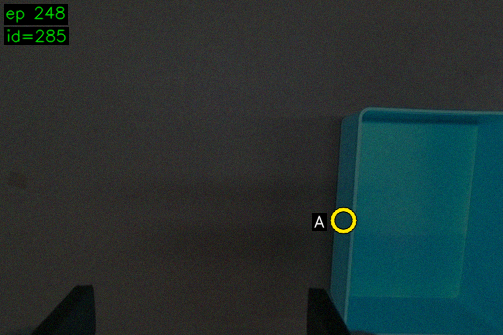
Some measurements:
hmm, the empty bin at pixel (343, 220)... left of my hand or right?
right
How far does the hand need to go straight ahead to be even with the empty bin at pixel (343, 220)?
roughly 36.4 centimeters
